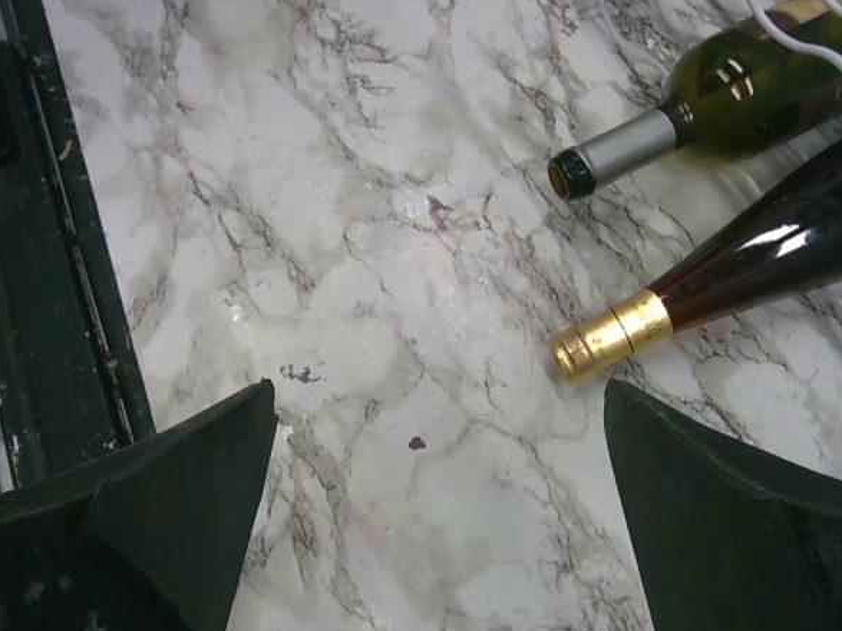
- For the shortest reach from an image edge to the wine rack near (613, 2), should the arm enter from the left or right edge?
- right
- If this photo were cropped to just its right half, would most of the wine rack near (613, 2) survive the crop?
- yes
